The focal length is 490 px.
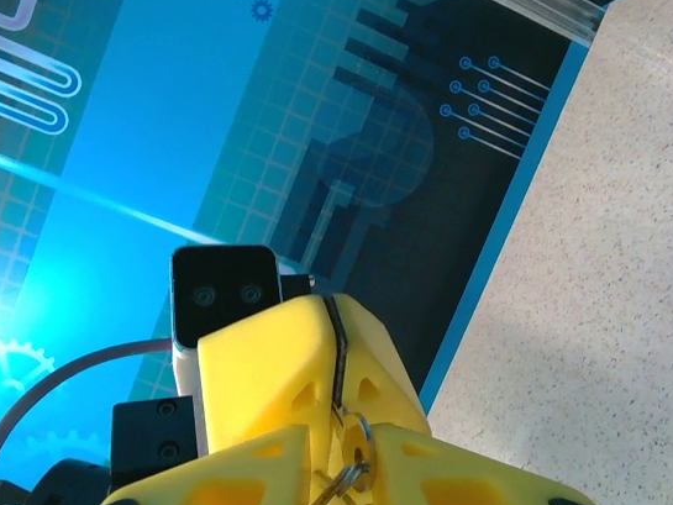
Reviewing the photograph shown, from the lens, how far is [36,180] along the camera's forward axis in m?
0.663

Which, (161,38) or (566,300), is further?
(161,38)

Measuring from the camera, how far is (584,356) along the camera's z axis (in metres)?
0.431

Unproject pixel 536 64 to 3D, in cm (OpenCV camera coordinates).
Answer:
(29.8, -28.0, 72.7)

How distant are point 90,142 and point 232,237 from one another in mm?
233

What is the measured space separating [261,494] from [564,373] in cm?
44.7

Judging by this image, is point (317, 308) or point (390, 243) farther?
point (390, 243)

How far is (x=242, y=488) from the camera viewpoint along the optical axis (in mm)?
71

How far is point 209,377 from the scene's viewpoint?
4.28 inches

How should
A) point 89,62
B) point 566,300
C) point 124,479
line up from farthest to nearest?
point 89,62
point 566,300
point 124,479

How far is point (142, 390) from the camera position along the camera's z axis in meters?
0.703

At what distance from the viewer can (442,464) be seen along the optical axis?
0.236 ft

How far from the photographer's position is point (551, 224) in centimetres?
57.0

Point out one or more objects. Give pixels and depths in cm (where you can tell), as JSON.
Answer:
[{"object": "thin dark strip", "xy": [341, 345], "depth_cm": 9.5}, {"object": "small dark key", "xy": [337, 485]}]

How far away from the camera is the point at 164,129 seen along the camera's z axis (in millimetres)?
678

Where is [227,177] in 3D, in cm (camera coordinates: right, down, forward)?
(-15.6, -10.8, 69.5)

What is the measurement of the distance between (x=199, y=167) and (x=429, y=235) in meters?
0.352

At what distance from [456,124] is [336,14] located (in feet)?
0.763
